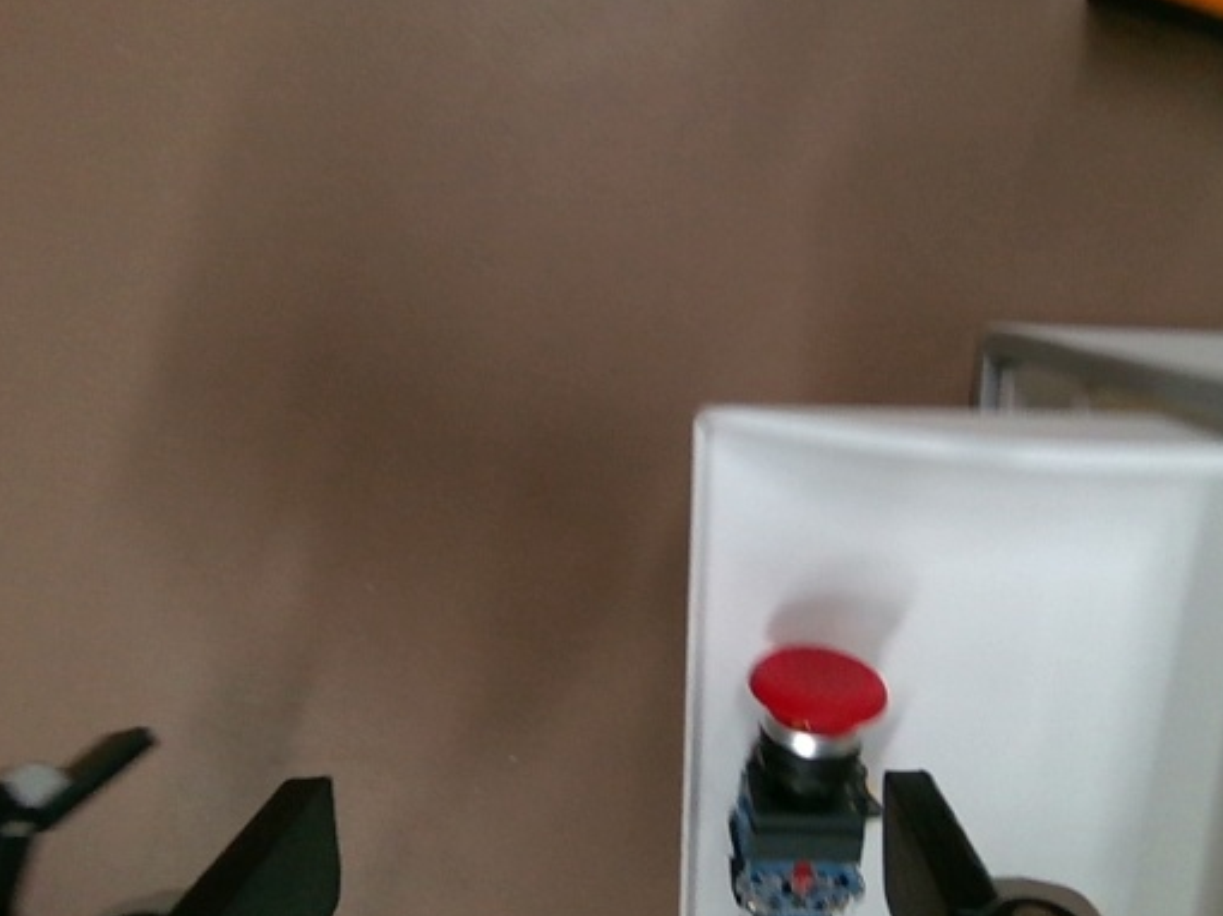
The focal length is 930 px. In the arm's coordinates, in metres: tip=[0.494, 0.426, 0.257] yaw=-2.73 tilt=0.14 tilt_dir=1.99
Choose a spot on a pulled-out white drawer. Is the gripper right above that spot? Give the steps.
Pulled-out white drawer: at (1053, 593)
Going straight down, the gripper lands at: (640, 434)
Error right in the image ~ 0.122 m
Error up in the image ~ -0.008 m
Image right, in the arm's axes = (cos(yaw), sin(yaw)) = (cos(-2.73), sin(-2.73)) = (-0.916, -0.400)
Image up, in the arm's axes = (-sin(yaw), cos(yaw)) = (0.400, -0.916)
Move = error right * image right + error up * image up = 0.122 * (-0.916, -0.400) + (-0.008) * (0.400, -0.916) = (-0.115, -0.041) m
Goal = tip + move = (0.494, 0.426) + (-0.115, -0.041) = (0.379, 0.385) m
Length of the move = sqrt((-0.115)**2 + (-0.041)**2) = 0.122 m
Lined up (within 0.02 m)? 0.122 >= 0.02, so no
